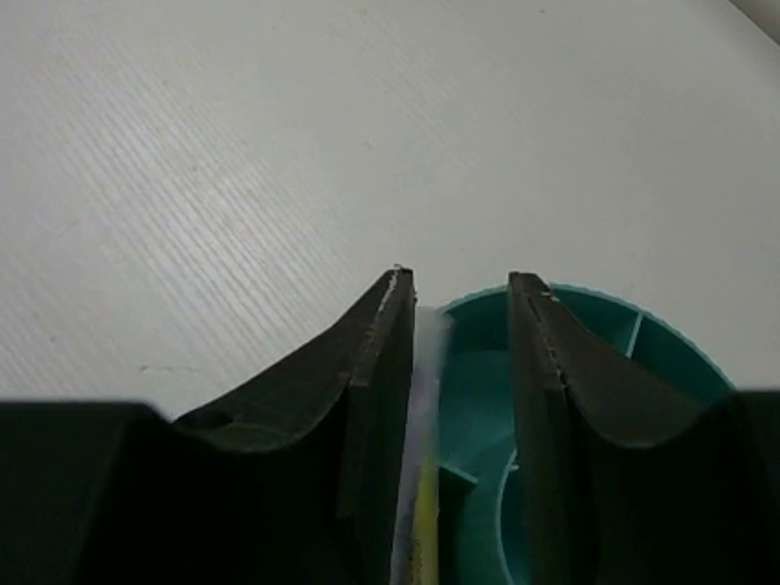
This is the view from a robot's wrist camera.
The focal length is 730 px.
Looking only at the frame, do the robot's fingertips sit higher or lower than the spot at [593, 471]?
higher
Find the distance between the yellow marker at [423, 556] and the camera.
19.3 cm
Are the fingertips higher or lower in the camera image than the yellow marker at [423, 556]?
higher
